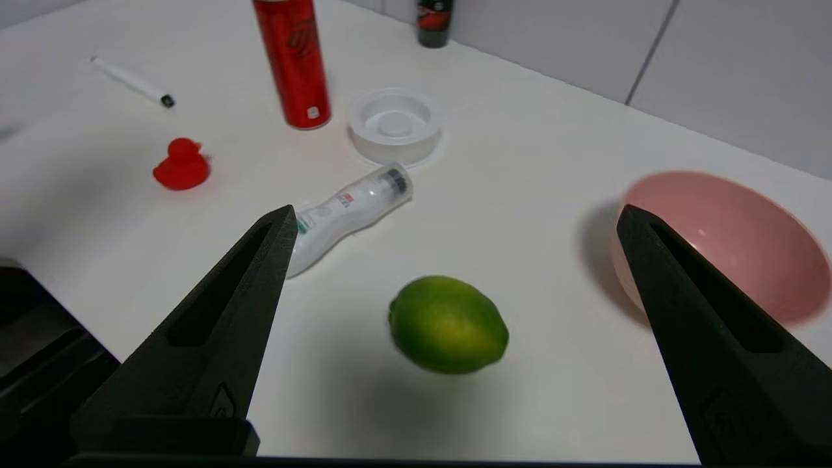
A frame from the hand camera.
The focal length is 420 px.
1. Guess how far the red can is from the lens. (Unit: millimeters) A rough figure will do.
~456 mm.
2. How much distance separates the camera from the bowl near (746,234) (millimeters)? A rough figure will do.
~355 mm.
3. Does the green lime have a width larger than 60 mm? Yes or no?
Yes.
